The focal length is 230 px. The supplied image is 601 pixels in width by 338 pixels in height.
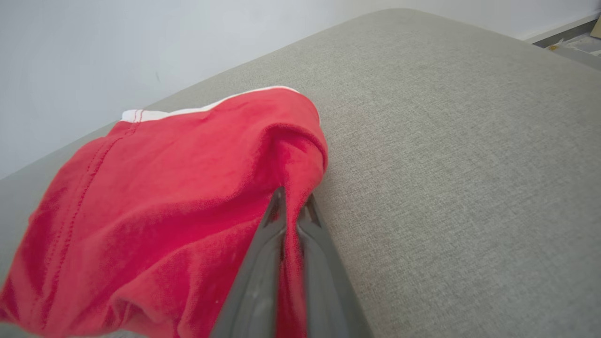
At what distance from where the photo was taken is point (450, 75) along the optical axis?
20.0 centimetres

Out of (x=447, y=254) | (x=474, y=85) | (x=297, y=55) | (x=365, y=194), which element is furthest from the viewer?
(x=297, y=55)

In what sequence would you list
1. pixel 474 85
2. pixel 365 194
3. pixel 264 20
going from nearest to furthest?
pixel 365 194 → pixel 474 85 → pixel 264 20

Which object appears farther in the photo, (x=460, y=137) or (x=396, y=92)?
(x=396, y=92)

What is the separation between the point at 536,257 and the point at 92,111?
731 mm

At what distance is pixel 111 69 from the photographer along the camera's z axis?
0.46m

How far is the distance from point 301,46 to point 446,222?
31.9cm

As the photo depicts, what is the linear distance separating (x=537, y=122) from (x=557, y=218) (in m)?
0.07

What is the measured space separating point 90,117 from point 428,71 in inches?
26.32

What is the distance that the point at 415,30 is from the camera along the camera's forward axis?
0.914 feet

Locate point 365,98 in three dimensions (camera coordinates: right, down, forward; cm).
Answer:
(5.6, -7.8, 20.4)

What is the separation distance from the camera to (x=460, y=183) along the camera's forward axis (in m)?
0.13

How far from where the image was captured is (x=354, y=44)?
28.6cm

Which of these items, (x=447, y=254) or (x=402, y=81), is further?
(x=402, y=81)

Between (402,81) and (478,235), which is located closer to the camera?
(478,235)

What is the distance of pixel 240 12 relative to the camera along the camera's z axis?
0.46m

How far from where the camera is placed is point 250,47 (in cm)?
50.0

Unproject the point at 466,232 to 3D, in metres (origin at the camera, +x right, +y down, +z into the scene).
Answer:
(0.087, 0.024, 0.119)

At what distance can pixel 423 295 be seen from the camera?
0.11 m

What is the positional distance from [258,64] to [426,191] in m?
0.30

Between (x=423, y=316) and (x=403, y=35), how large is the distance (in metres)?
0.30

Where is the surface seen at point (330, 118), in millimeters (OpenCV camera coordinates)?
(25, -59, 197)

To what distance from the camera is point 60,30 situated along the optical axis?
39.8 centimetres
